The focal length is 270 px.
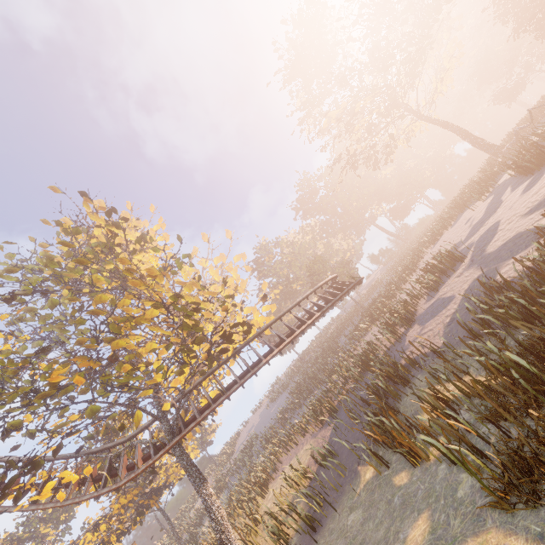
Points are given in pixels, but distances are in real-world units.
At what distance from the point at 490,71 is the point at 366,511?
58.4 m

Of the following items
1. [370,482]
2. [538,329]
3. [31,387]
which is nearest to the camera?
[538,329]

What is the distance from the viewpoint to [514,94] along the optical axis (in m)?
40.4

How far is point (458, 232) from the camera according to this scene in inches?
877

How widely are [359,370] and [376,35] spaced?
28.3 m

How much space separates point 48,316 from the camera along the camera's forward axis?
15.6 m

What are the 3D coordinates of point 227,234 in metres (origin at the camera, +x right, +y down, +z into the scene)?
(-2.71, -2.30, 16.53)

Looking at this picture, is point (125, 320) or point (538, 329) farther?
point (125, 320)

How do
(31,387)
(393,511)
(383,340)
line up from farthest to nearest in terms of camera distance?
1. (383,340)
2. (31,387)
3. (393,511)

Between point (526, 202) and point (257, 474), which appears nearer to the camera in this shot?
point (526, 202)

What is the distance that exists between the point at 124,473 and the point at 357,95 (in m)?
32.6

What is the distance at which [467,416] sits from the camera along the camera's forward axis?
7105 mm

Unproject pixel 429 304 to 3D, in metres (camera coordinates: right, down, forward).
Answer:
(9.04, 1.84, 15.69)

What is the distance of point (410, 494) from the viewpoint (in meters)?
6.77

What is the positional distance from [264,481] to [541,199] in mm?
25896

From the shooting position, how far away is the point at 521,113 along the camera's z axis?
66.1 meters

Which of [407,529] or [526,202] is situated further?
[526,202]

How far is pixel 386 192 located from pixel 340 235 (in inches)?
548

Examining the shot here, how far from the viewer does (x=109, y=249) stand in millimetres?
17469

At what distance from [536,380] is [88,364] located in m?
14.0

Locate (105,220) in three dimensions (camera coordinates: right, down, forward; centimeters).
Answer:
(-1019, -314, 1659)

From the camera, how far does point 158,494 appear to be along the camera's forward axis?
1013 inches

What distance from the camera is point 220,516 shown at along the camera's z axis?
1211 centimetres
